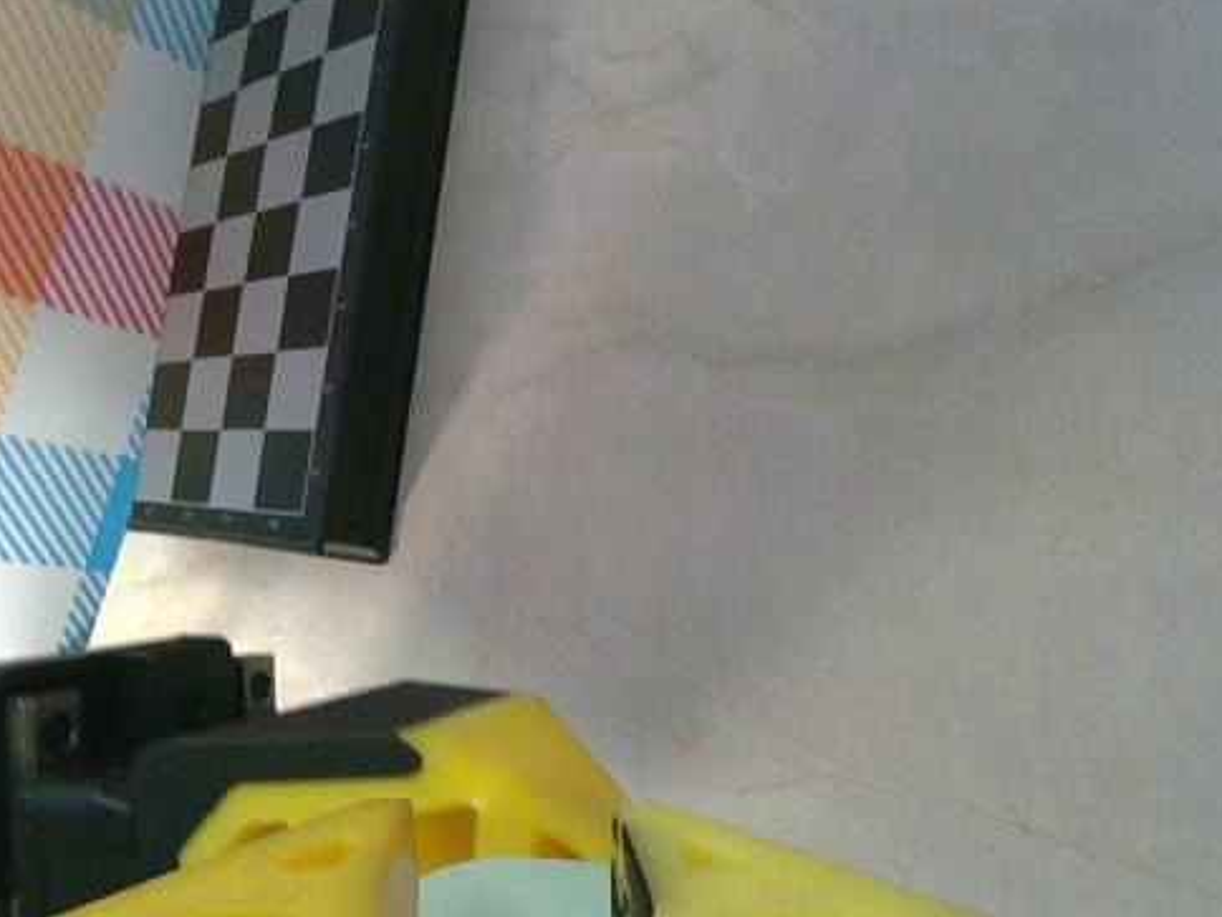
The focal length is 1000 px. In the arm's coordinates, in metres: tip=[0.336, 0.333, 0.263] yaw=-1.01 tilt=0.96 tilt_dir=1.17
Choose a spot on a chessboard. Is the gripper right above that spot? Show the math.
Chessboard: pixel (284, 385)
Going straight down, the gripper lands at: (1073, 782)
Gap right in the picture ≈ -0.311 m
Gap up in the picture ≈ 0.187 m
Picture right, in the arm's axes = (cos(yaw), sin(yaw)) = (cos(-1.01), sin(-1.01)) = (0.532, -0.847)
Picture up, in the arm's axes = (-sin(yaw), cos(yaw)) = (0.847, 0.532)
Move = gap right × picture right + gap up × picture up = -0.311 × (0.532, -0.847) + 0.187 × (0.847, 0.532) = (-0.007, 0.363) m
Target = tip + move = (0.336, 0.333) + (-0.007, 0.363) = (0.329, 0.696) m
Distance to move = √((-0.007)² + 0.363²) = 0.363 m
Lined up (within 0.02 m)? 0.363 ≥ 0.02, so no
